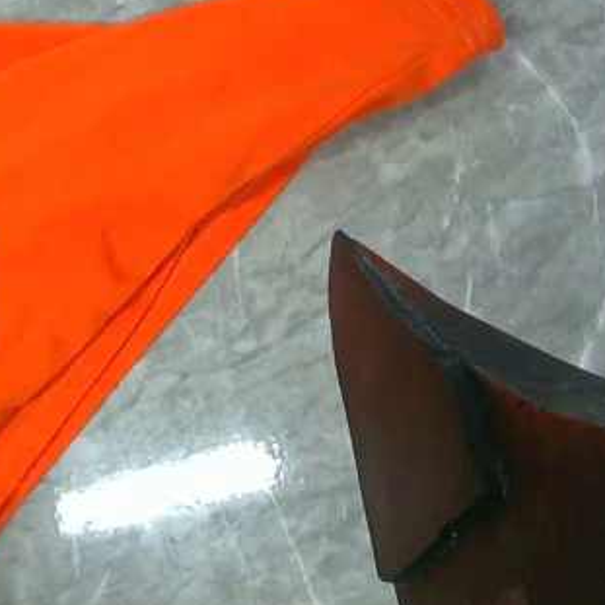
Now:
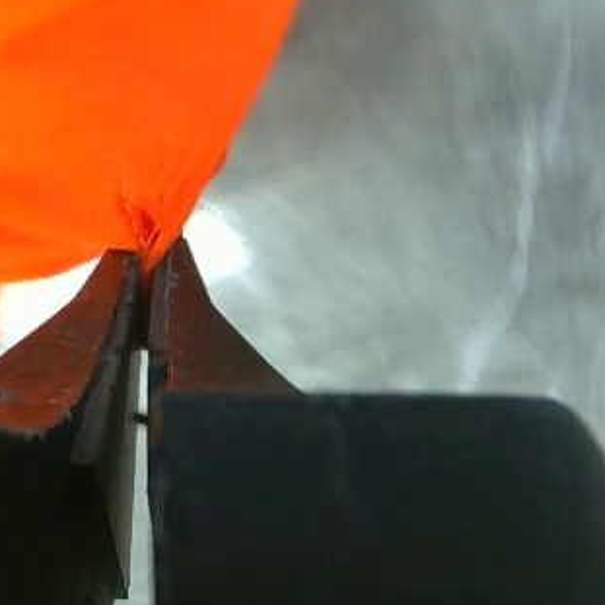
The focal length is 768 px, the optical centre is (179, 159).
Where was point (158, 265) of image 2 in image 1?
on the gripper
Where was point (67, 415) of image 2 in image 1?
on the gripper
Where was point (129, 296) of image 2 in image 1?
on the gripper
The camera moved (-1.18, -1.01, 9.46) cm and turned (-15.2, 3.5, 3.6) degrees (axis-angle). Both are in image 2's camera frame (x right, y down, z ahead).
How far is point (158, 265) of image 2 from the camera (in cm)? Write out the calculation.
In image 1: it moves with the camera, so can't triangulate
Depth by eye ≈ 12.4 cm
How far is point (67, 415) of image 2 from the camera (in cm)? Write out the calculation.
In image 1: it moves with the camera, so can't triangulate
Depth by eye ≈ 6.4 cm
